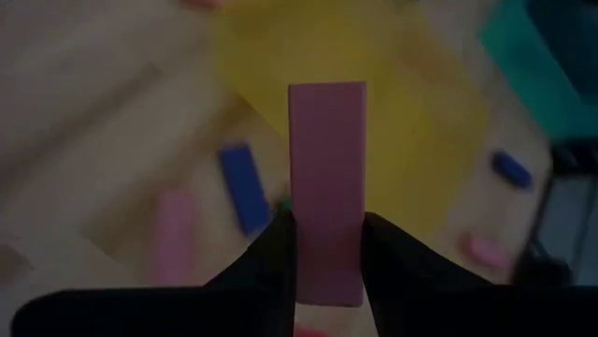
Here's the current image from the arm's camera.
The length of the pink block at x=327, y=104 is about 0.071 m.
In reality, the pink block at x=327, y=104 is 0.022 m wide.
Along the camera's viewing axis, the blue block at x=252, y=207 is 0.252 m out.
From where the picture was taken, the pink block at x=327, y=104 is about 0.091 m away.
